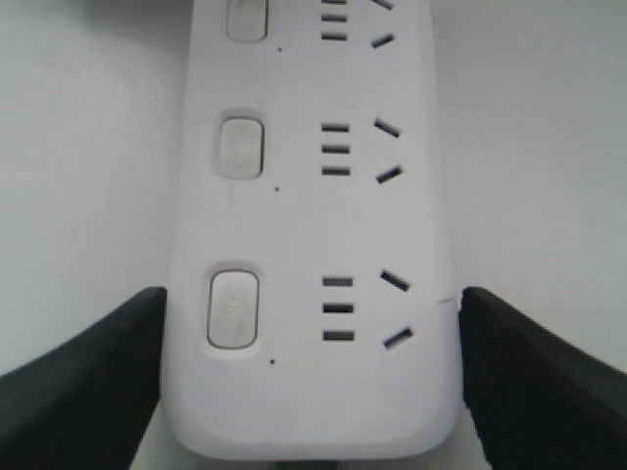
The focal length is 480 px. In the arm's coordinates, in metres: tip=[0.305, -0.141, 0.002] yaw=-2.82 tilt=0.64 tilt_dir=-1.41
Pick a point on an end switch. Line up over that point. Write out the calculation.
End switch: at (233, 307)
Where the gripper would land: (318, 341)
Error right in the picture ≈ -0.021 m
Error up in the picture ≈ 0.007 m
Picture right, in the arm's axes = (cos(yaw), sin(yaw)) = (cos(-2.82), sin(-2.82)) = (-0.949, -0.316)
Picture up, in the arm's axes = (-sin(yaw), cos(yaw)) = (0.316, -0.949)
Move = error right * picture right + error up * picture up = -0.021 * (-0.949, -0.316) + 0.007 * (0.316, -0.949) = (0.022, 0.000) m
Goal = tip + move = (0.305, -0.141) + (0.022, 0.000) = (0.327, -0.141) m
Length of the move = sqrt(0.022^2 + 0.000^2) = 0.022 m
Lined up before moving (within 0.02 m)? 0.022 >= 0.02, so no
